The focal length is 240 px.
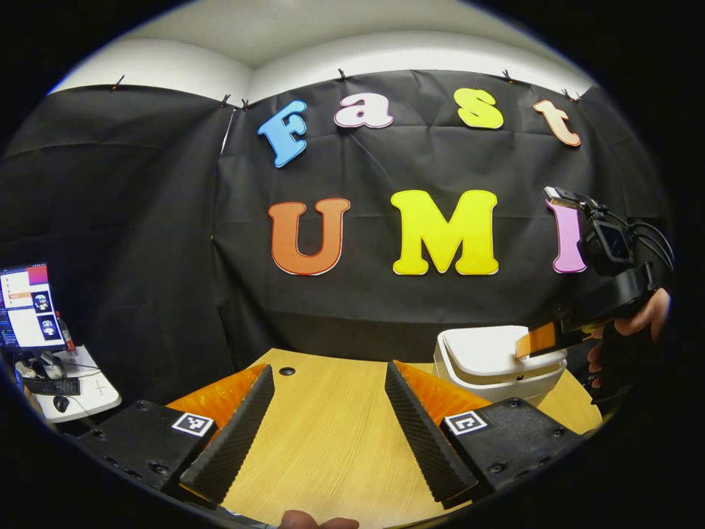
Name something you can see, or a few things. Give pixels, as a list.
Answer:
- keyboard [52,386]
- lit monitor [20,305]

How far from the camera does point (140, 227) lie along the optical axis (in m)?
0.50

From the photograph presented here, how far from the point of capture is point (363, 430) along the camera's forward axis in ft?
1.20

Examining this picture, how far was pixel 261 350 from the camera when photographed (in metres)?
0.79

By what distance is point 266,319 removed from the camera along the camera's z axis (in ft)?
2.53

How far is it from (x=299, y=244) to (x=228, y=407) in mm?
687

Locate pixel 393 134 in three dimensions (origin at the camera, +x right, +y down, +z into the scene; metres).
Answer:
(0.145, -0.487, 0.661)

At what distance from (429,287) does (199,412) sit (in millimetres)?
647

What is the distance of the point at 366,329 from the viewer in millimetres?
693

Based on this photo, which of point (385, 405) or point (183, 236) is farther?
point (183, 236)

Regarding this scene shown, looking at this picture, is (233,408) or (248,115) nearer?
(233,408)

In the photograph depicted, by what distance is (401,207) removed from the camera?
66.0cm

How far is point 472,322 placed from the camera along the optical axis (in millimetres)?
620

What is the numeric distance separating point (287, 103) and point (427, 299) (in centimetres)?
100.2

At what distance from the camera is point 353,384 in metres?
0.54

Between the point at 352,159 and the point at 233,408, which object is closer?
the point at 233,408

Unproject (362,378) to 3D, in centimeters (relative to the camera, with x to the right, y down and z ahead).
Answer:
(3.2, 35.1, 57.1)

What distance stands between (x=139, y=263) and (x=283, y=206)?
528mm
